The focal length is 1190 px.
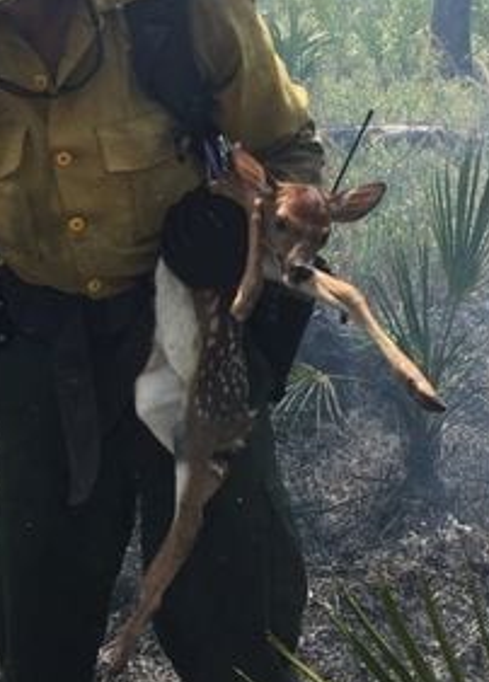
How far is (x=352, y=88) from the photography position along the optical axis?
8.20 m

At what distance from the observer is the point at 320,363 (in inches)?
170

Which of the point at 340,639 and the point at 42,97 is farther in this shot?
the point at 340,639

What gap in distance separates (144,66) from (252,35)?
20cm

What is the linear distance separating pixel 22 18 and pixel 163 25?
225 mm

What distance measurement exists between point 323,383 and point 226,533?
166 centimetres

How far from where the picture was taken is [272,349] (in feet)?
6.97

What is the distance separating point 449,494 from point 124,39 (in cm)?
242

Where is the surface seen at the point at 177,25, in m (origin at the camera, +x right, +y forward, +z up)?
(-0.11, 1.95, 0.51)

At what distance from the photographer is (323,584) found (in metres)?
3.47

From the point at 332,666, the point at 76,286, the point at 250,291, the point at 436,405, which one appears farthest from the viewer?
the point at 332,666

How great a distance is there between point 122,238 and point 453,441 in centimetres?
260

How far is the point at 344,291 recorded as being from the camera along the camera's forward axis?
165 centimetres

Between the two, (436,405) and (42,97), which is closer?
(436,405)

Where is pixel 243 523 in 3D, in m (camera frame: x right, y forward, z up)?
(0.00, 2.06, -0.32)

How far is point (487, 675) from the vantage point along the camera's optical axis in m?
3.03

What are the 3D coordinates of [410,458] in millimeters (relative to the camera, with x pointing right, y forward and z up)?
(538, 3883, -382)

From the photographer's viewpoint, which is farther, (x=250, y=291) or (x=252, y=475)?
(x=252, y=475)

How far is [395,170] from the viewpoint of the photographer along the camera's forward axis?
5739 millimetres

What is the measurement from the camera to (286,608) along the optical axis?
7.03ft

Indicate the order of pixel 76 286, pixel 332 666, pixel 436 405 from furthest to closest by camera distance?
1. pixel 332 666
2. pixel 76 286
3. pixel 436 405

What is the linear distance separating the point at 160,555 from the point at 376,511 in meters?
2.05

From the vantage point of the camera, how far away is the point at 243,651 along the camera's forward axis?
211cm
